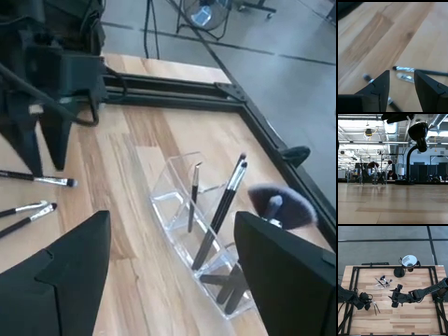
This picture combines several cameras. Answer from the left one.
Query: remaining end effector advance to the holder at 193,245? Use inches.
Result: 9.2 inches in the pointing direction.
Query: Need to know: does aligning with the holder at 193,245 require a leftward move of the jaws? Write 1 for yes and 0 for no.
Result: 0
